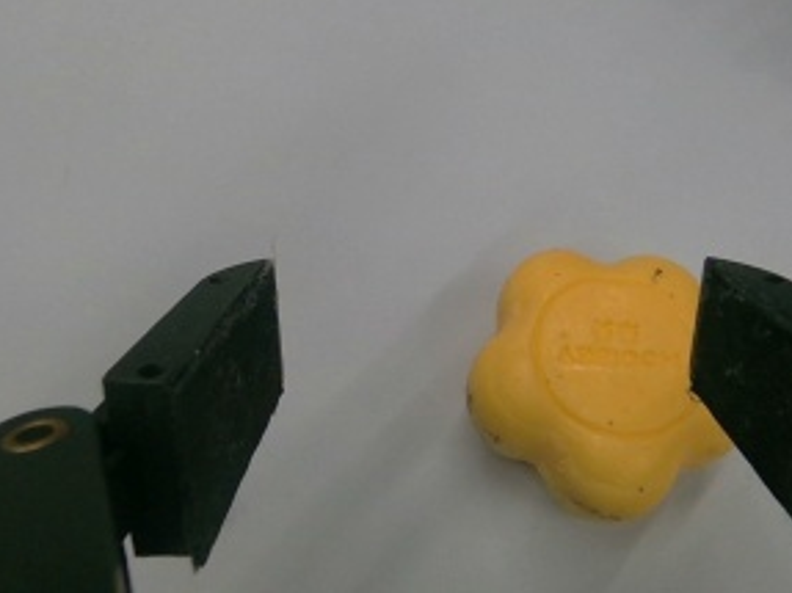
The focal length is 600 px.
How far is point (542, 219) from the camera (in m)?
0.194
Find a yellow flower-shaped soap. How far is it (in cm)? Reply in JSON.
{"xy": [586, 406], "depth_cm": 12.9}
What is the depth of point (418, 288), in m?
0.183
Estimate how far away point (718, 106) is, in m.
0.216
